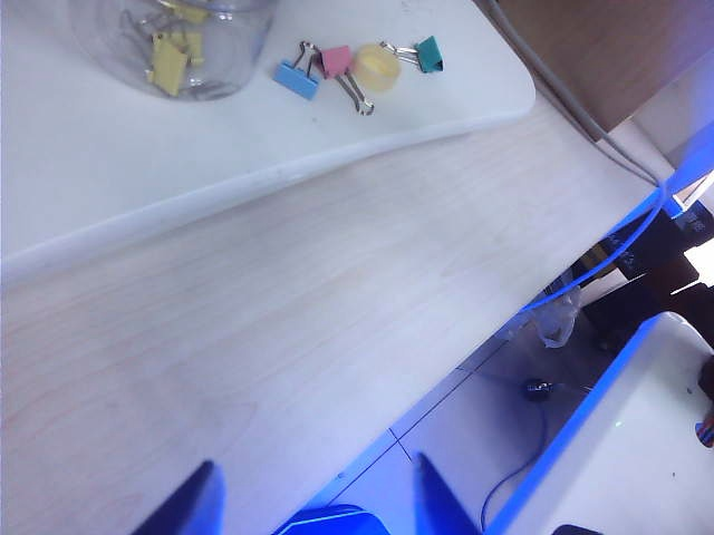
Projected onto the approach axis, the distance from the fingertips to the blue clip at 296,79 comes to 10 inches.
Taken left-right from the claw, the teal clip at 430,52 is located 2 inches right.
The tape roll lies roughly 12 inches from the fingertips.
Pointing the TCP at the pink clip at 336,61 means moving it in the image up.
In the photo, the blue clip at 296,79 is found to the left of the gripper.
